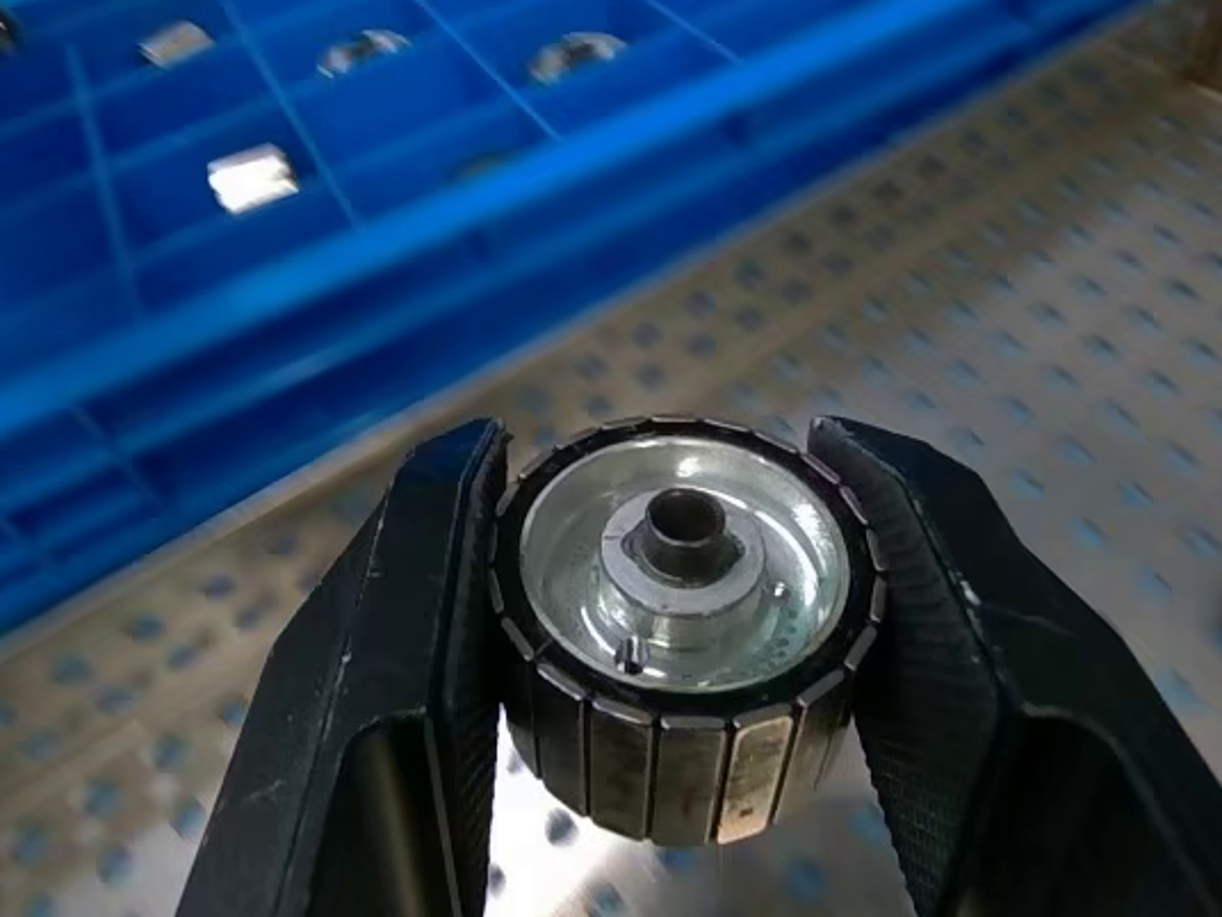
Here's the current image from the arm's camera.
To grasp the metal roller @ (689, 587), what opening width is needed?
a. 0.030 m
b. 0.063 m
a. 0.030 m
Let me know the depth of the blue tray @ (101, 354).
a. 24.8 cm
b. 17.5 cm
b. 17.5 cm
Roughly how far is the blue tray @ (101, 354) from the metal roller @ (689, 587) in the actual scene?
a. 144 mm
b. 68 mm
a. 144 mm
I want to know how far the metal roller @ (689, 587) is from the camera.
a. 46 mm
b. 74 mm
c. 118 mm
b. 74 mm
